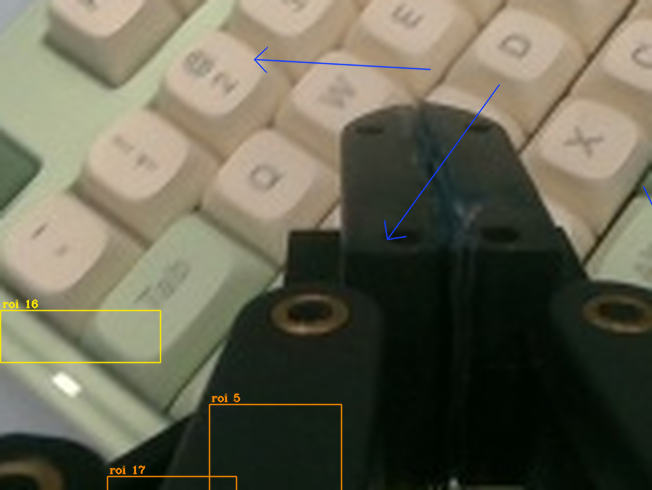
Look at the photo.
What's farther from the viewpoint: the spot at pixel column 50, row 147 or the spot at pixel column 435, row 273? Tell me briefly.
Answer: The spot at pixel column 50, row 147 is deeper.
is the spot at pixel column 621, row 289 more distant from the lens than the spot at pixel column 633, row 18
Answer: nope
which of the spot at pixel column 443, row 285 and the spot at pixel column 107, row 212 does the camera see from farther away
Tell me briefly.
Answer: I think the spot at pixel column 107, row 212.
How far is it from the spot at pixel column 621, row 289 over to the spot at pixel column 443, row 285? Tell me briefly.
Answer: They're about 0.7in apart.
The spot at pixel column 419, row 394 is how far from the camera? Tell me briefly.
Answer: Maybe 3.5in.
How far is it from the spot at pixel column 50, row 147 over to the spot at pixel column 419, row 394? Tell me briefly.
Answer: Just about 3.6in.
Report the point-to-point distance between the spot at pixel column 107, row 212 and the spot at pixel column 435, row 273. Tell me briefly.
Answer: Around 2.9in.
